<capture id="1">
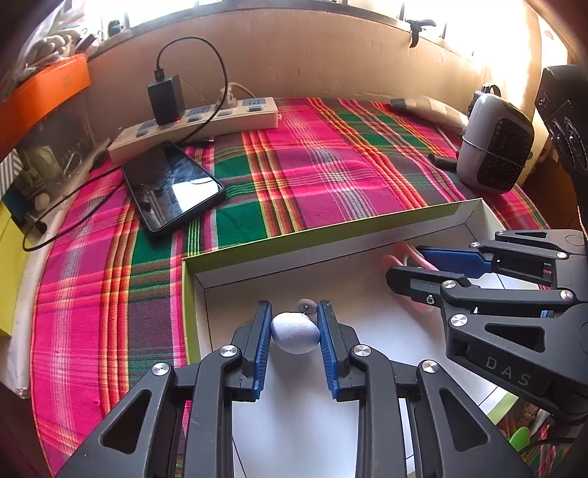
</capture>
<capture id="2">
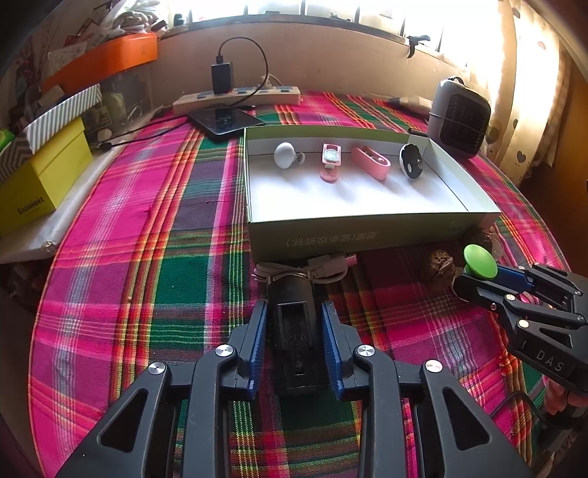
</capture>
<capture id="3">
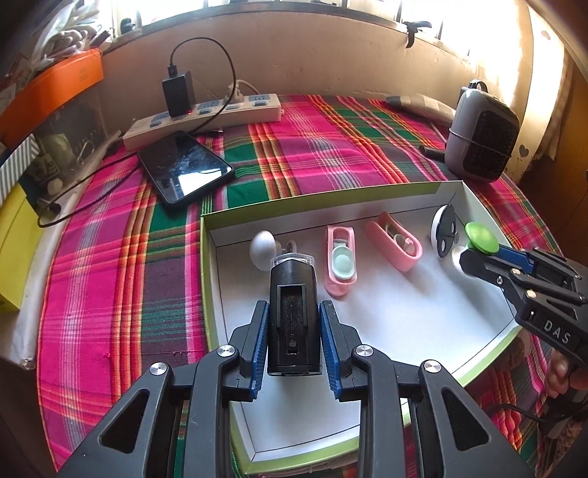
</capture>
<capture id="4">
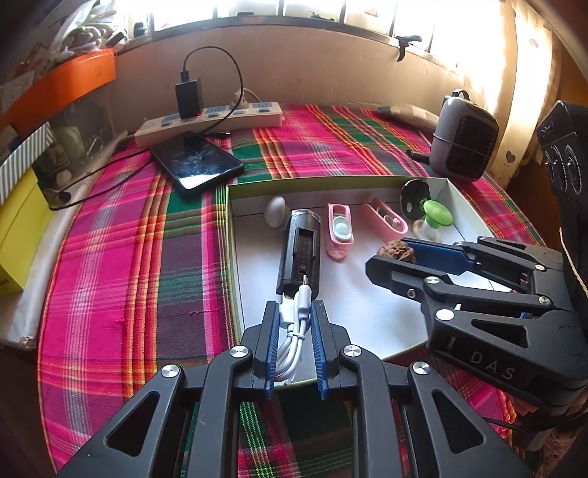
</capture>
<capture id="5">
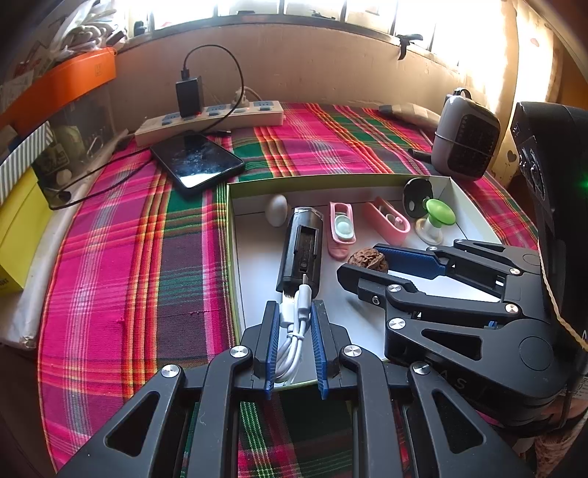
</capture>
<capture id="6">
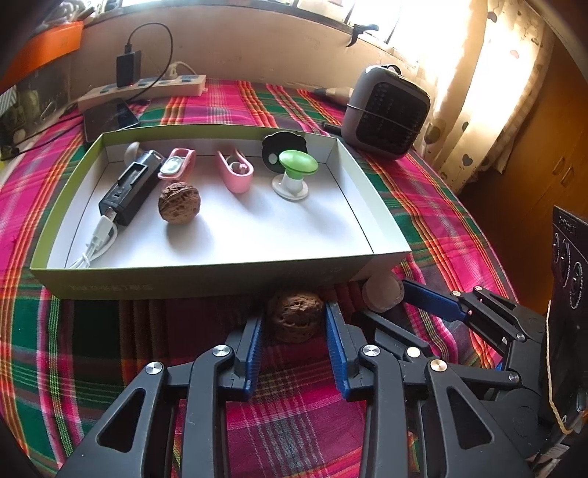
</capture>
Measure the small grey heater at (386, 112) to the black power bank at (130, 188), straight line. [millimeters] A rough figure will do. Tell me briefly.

Best guess: 305mm.

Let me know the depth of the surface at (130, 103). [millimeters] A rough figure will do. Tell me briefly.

It's 244mm away.

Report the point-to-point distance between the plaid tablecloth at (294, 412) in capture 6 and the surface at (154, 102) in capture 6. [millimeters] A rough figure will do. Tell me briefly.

My estimate is 418mm.

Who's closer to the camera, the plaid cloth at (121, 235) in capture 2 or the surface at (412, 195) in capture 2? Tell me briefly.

The closer one is the plaid cloth at (121, 235) in capture 2.

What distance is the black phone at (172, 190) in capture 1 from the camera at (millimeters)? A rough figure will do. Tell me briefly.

About 181mm.

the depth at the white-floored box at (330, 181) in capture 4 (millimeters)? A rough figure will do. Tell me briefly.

Depth: 186mm.

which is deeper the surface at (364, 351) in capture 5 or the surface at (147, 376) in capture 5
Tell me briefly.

The surface at (147, 376) in capture 5, I'd say.

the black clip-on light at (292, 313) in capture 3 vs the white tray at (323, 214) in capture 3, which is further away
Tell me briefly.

Farther: the white tray

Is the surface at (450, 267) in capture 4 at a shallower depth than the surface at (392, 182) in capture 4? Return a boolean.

true

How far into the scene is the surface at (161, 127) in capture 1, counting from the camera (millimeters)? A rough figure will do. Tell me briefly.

I'd estimate 242mm.

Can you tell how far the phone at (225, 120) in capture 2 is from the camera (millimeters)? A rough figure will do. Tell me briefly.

That's 283mm.

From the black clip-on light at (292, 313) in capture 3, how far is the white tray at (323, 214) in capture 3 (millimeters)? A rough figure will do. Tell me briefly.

~84mm

